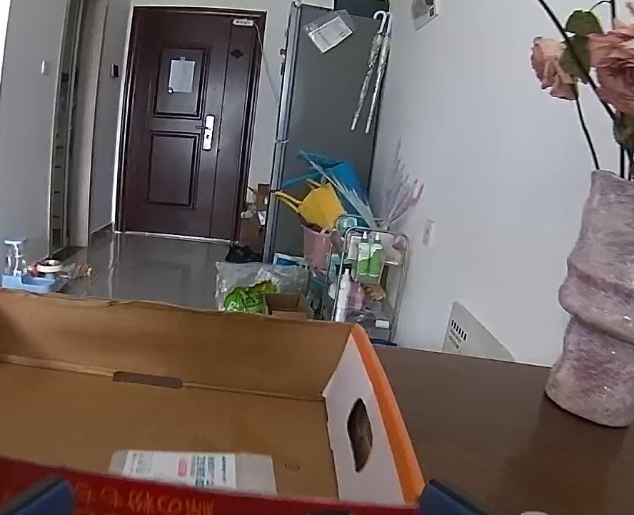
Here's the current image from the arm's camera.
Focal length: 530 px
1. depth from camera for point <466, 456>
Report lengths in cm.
approx. 37.9 cm
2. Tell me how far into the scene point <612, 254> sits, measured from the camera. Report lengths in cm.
approx. 45.0 cm
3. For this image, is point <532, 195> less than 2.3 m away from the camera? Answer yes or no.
yes
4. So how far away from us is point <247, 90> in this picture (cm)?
approx. 452.6 cm
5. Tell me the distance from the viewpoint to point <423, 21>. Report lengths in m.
approx. 2.149 m
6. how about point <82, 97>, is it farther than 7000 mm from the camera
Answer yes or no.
no
